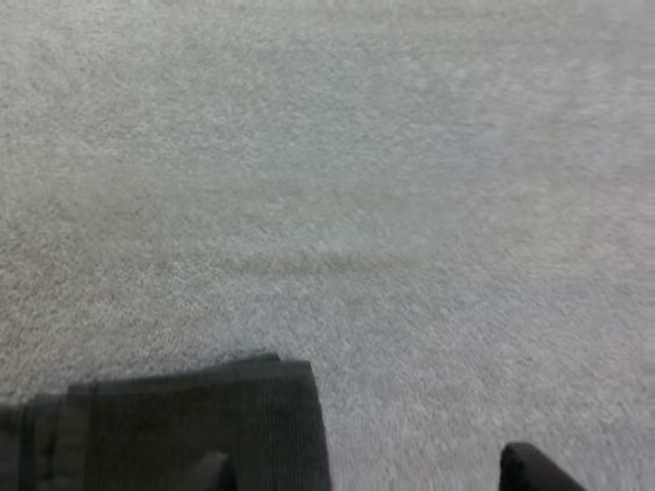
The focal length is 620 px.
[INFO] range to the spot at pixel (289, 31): 38.7 centimeters
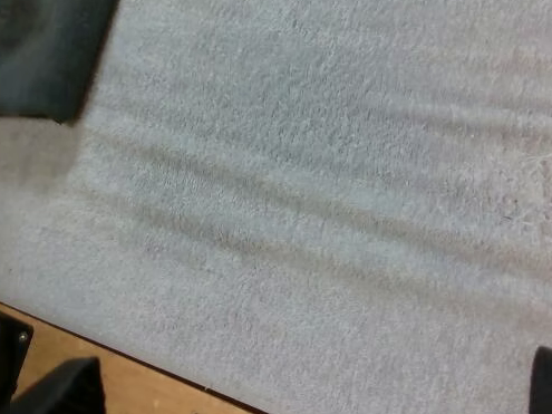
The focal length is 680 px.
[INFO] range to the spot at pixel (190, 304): 48.1 centimeters
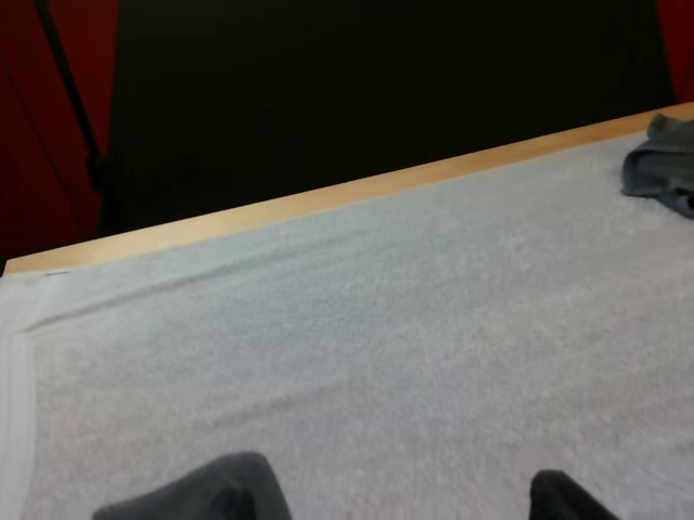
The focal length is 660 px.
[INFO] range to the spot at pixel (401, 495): 42.9 centimeters
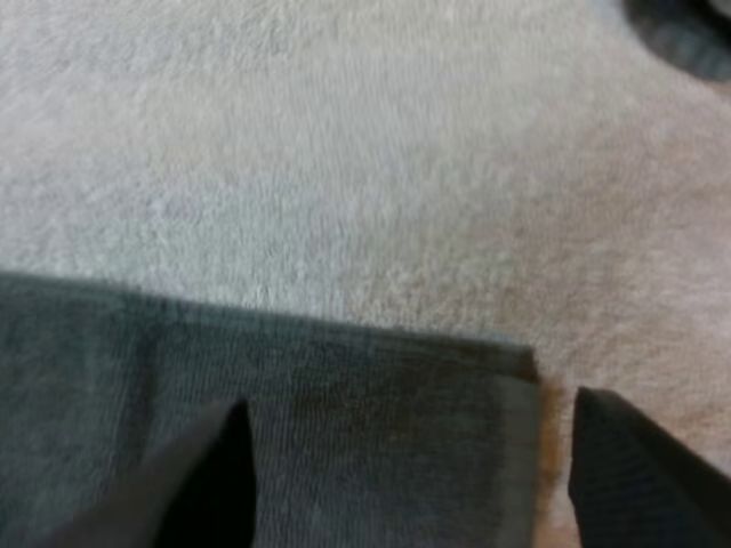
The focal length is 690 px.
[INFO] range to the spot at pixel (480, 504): 24.1 centimeters
